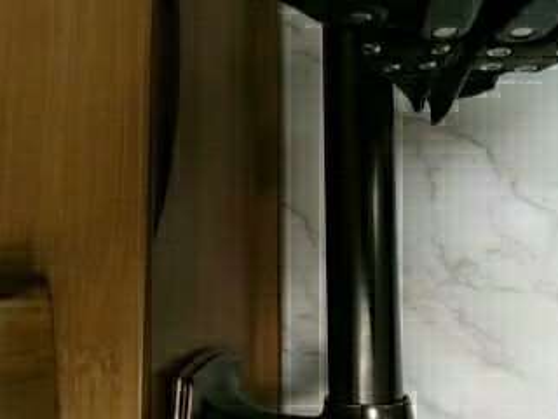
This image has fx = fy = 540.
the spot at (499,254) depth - 9in
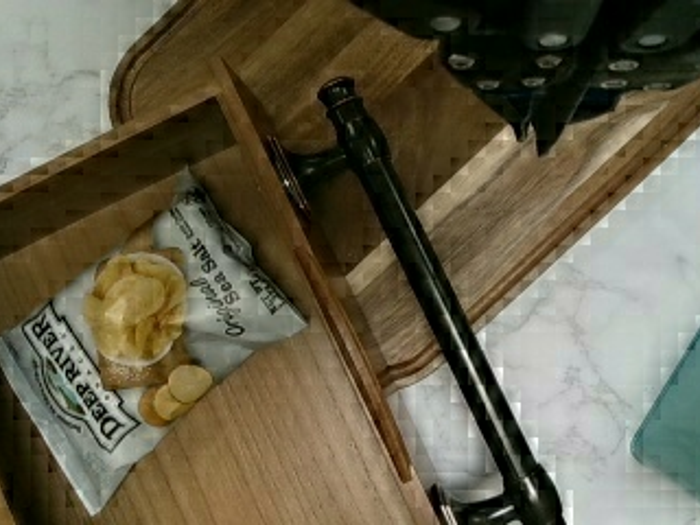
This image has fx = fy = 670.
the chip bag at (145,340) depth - 16in
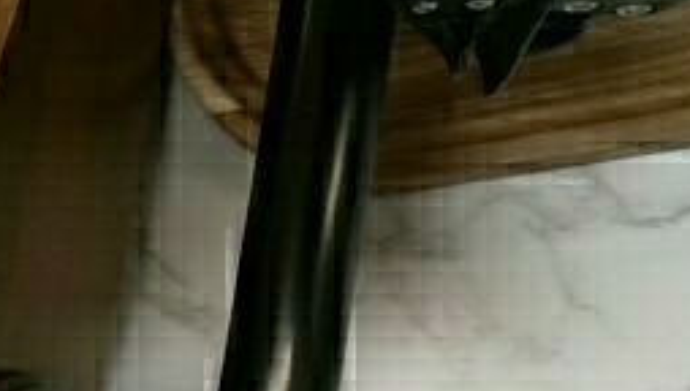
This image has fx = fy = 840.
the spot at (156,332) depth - 9in
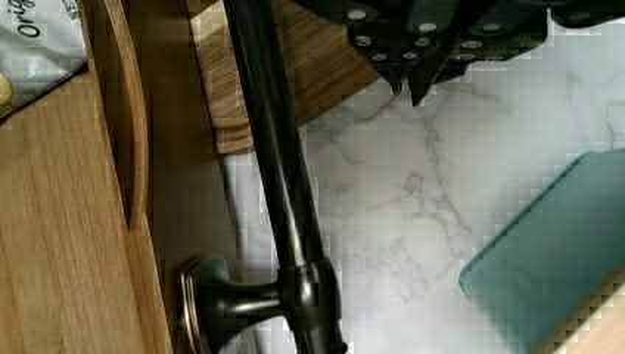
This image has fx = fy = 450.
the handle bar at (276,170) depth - 8in
